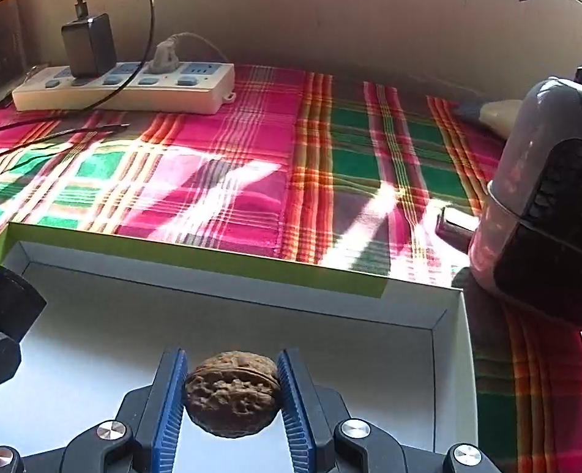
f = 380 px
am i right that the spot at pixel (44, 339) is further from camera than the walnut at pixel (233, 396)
Yes.
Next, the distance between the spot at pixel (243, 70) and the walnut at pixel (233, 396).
0.393 metres.
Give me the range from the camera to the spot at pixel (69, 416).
0.133 metres.
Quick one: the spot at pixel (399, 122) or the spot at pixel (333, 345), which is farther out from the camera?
The spot at pixel (399, 122).
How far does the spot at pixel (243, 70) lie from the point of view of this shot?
0.407 metres.
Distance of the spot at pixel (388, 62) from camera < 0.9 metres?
Yes.
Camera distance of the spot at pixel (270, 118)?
0.327 metres.
